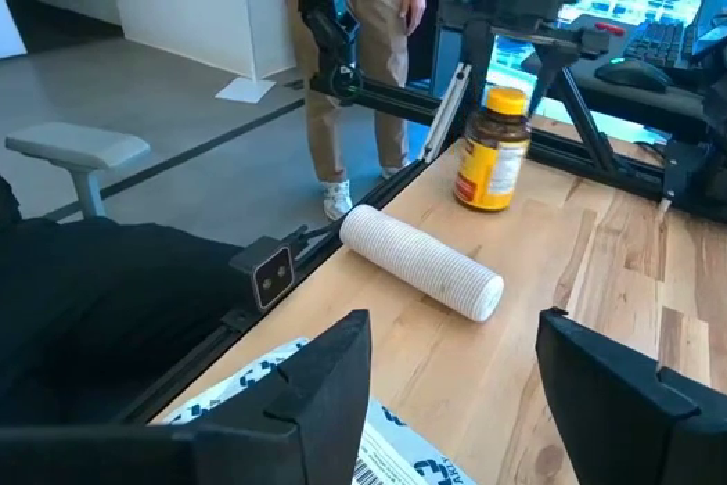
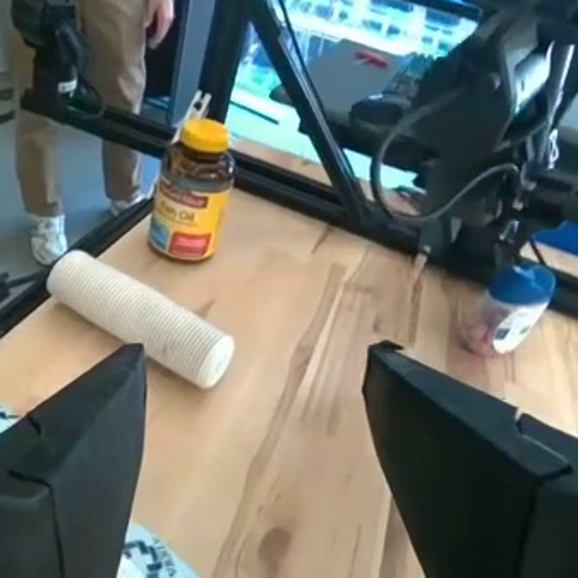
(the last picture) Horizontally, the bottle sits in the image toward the left.
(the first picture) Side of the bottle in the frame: right.
